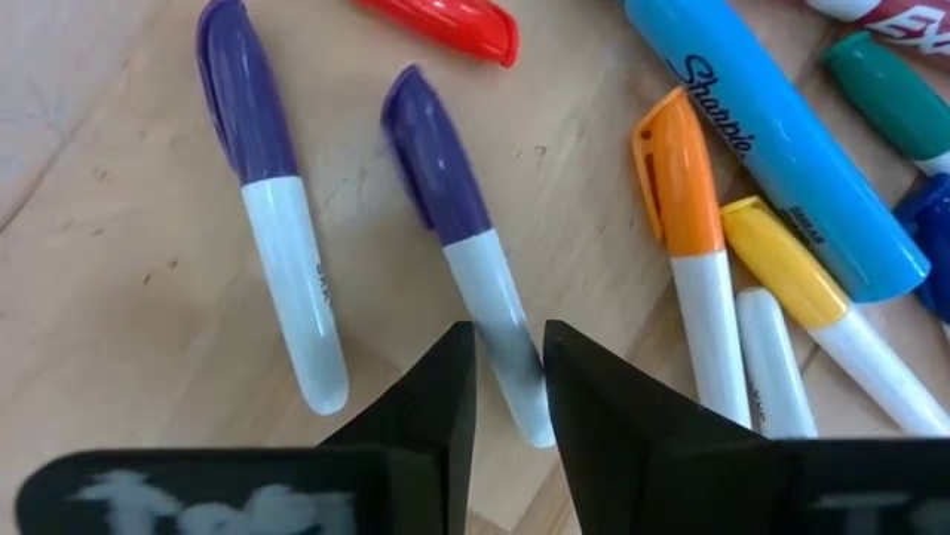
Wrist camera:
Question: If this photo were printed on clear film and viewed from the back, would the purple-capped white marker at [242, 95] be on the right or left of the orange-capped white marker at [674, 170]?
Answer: Right.

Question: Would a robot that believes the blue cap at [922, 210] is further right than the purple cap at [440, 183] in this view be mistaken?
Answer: No.

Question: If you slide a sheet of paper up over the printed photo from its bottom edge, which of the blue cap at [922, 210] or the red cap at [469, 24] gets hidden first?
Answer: The blue cap.

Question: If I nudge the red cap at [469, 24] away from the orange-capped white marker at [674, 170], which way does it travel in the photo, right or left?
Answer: Left.

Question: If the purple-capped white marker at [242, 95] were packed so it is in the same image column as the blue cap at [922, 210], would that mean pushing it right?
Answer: Yes.

